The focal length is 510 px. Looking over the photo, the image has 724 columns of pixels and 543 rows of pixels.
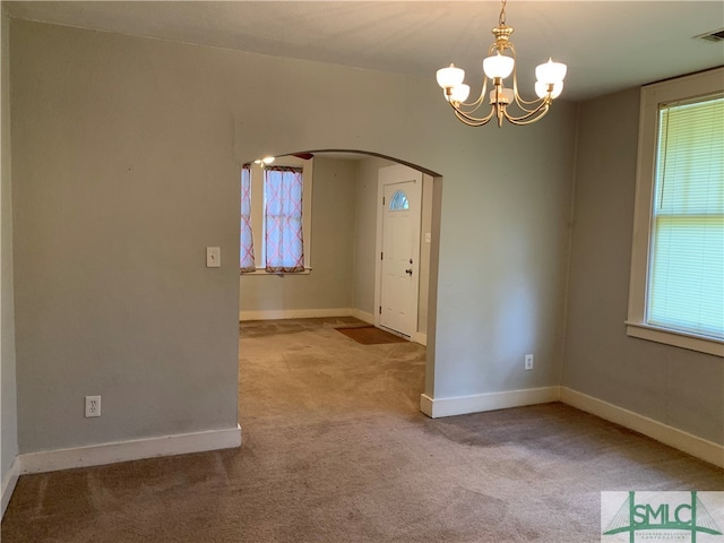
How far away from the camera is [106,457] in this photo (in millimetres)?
2967

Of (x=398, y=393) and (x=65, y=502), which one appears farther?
(x=398, y=393)

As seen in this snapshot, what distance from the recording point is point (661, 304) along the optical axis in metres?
3.56

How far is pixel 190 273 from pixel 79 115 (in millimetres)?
1050

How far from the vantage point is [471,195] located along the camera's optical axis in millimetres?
3830

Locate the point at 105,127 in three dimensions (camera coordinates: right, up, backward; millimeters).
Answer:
(-1441, 811, -2861)

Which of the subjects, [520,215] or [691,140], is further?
[520,215]

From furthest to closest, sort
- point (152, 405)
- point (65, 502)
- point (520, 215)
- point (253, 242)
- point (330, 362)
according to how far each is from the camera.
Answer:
point (253, 242) → point (330, 362) → point (520, 215) → point (152, 405) → point (65, 502)

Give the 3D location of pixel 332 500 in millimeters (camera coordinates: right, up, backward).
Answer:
(-155, -1183, -2629)

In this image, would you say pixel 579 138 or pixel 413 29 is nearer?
pixel 413 29

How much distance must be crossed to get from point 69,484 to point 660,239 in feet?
13.0

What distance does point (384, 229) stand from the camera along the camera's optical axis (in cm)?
716

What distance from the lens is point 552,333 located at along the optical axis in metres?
4.23

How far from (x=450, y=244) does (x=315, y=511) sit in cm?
208

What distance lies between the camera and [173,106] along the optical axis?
118 inches

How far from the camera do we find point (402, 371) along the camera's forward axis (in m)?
5.04

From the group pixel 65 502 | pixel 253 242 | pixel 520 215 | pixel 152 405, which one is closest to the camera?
pixel 65 502

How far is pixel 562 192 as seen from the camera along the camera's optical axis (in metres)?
4.14

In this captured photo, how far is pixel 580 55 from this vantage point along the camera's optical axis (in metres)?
3.00

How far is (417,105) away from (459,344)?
179 centimetres

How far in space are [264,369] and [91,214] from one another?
2.52m

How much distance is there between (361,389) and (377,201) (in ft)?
11.6

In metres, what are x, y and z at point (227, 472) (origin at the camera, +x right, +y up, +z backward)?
(-0.77, -1.15, -2.91)
